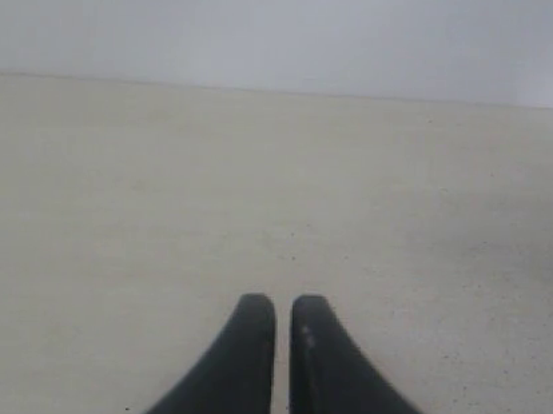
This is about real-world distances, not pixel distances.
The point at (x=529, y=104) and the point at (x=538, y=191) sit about 19.8 cm from each other.
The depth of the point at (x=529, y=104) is 71.3 cm.
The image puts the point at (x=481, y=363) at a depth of 37.9 cm.
